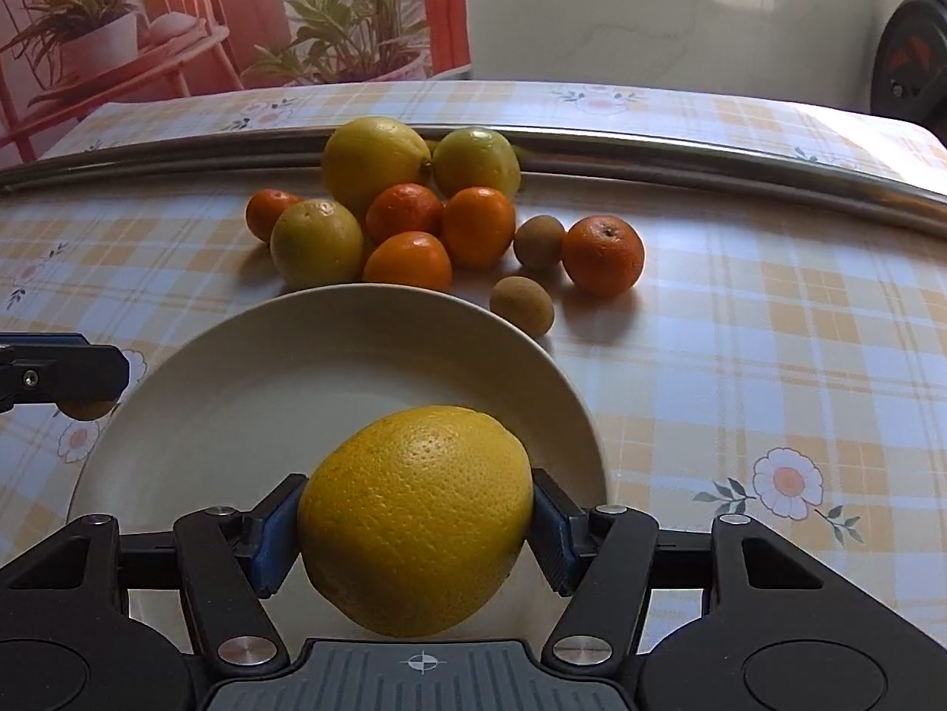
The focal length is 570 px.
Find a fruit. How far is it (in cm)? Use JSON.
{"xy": [414, 517], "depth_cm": 10.3}
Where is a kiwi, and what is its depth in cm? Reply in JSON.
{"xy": [520, 300], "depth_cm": 22.7}
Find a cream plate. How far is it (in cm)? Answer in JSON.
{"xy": [249, 403], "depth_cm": 23.2}
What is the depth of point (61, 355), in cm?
14.2
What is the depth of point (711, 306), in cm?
23.4
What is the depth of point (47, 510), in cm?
21.5
